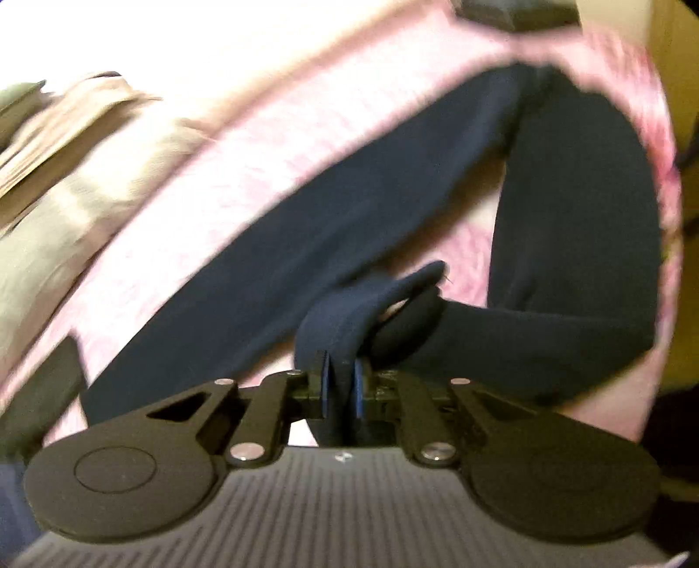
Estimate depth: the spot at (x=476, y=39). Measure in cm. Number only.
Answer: 59.6
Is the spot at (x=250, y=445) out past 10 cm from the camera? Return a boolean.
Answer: false
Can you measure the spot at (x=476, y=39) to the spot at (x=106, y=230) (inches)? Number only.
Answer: 36.2
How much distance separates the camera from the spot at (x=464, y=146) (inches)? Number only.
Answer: 15.0
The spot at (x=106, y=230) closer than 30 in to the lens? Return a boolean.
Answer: true
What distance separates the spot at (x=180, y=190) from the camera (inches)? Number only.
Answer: 20.7
